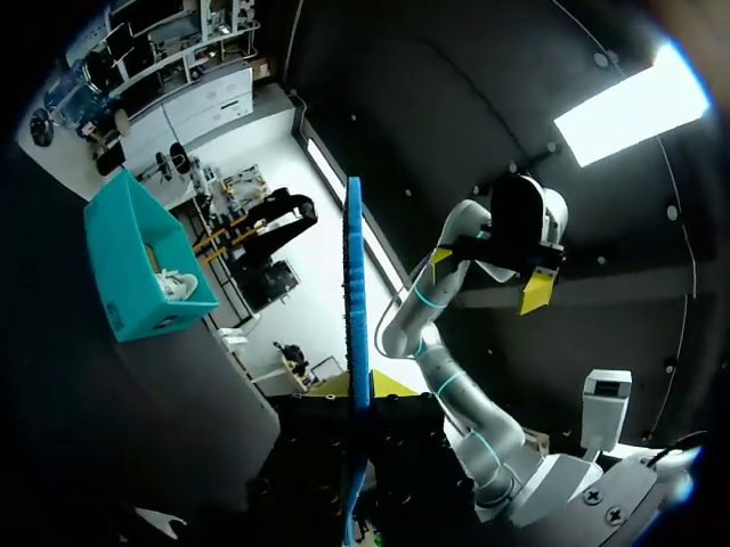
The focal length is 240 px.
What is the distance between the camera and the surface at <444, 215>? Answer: 291.3 centimetres
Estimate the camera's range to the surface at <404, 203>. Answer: 340.1 centimetres
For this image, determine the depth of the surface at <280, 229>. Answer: 230.4 centimetres
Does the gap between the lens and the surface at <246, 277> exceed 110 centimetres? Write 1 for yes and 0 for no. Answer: 1
